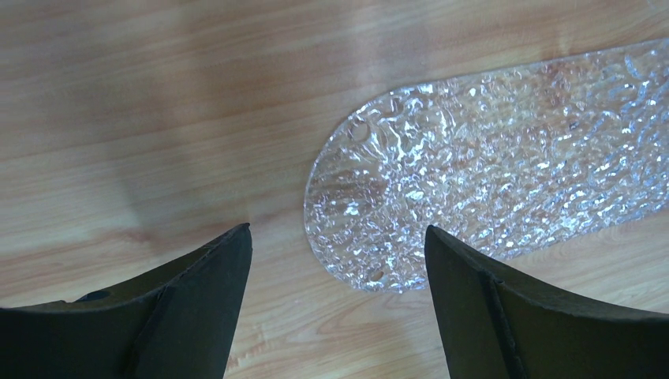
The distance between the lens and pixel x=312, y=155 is 15.2 cm.
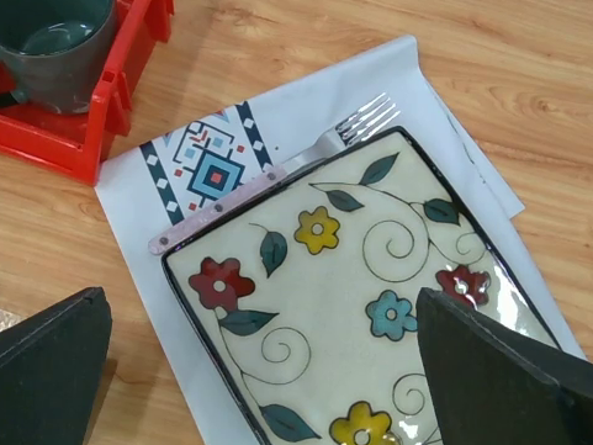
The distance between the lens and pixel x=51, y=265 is 36.4 cm.
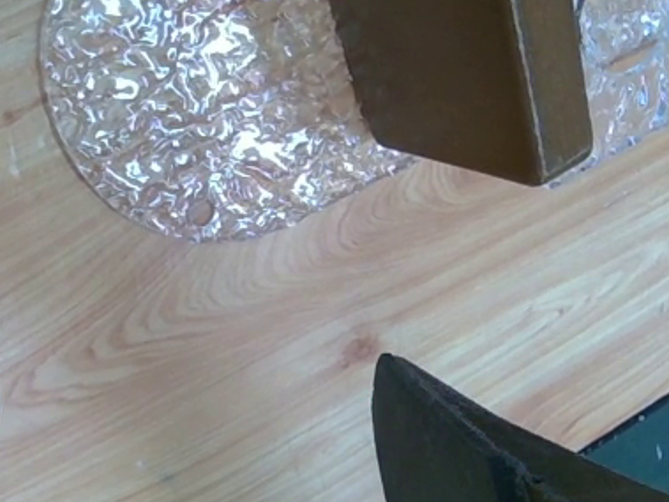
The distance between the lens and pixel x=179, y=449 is 27.4 cm.
